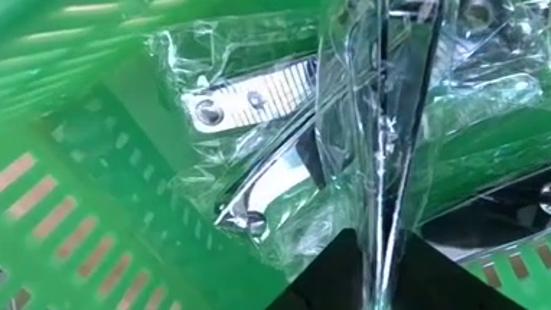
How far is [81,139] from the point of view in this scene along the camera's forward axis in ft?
0.409

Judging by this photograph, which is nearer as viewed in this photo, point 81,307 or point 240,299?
point 81,307

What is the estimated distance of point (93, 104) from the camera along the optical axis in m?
0.122

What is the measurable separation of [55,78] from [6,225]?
3.6cm

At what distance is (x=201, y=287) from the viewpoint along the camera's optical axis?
0.465ft

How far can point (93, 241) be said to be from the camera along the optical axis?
4.94 inches

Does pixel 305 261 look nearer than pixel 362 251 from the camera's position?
No

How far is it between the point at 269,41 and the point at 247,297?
0.079 meters

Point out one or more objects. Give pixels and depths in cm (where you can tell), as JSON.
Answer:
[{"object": "clear-wrapped nail clipper", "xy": [393, 123]}, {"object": "green bin", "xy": [42, 36], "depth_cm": 6.8}]

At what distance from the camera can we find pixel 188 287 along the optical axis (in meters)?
0.141

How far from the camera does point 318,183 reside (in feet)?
0.371

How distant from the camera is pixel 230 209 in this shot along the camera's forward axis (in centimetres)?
12.0

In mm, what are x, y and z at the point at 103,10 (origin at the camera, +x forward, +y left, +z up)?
(72, 25, 21)

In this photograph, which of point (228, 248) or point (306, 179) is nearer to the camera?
point (306, 179)

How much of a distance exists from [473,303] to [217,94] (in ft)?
0.230

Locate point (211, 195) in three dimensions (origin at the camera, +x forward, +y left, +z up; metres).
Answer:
(0.125, 0.016, -0.011)

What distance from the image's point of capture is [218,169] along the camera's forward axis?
12.1cm
